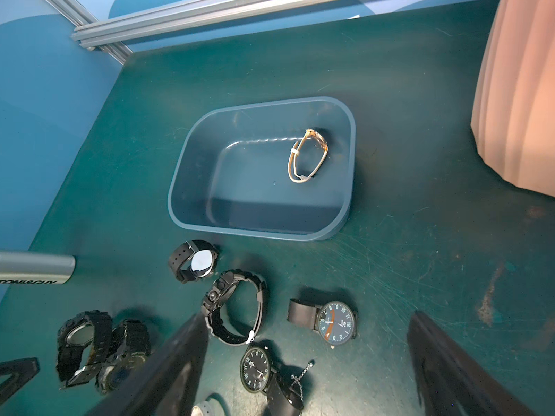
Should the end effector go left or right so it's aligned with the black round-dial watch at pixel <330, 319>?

Right.

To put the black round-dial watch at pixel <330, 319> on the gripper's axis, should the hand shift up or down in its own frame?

Down.

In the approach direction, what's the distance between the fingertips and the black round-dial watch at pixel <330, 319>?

Approximately 10.6cm.

